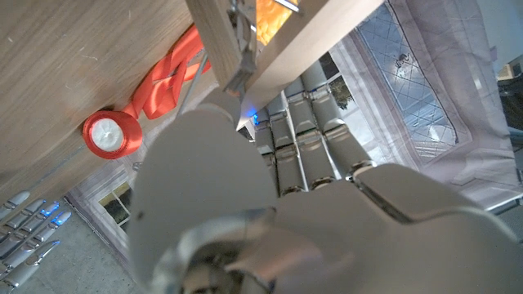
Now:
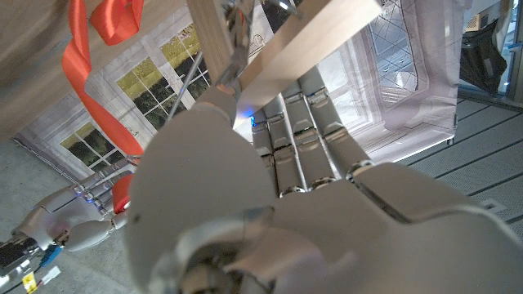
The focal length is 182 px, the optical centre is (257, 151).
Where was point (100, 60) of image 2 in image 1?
[143, 129]
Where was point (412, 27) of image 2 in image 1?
[436, 83]
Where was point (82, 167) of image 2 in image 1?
[112, 224]
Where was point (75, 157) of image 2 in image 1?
[108, 214]
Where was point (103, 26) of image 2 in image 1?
[148, 105]
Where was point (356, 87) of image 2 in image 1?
[385, 143]
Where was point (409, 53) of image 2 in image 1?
[439, 107]
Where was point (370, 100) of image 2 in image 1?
[403, 155]
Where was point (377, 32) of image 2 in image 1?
[399, 90]
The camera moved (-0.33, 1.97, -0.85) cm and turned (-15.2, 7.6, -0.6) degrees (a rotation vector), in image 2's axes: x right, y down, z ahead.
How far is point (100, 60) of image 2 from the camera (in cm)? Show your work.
In image 1: (143, 129)
Lens distortion: small, but non-square pixels can throw off triangulation
Depth by eye ≈ 53.0 cm
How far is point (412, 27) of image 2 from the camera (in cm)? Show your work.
In image 1: (436, 83)
Lens distortion: small, but non-square pixels can throw off triangulation
Depth by eye ≈ 59.4 cm
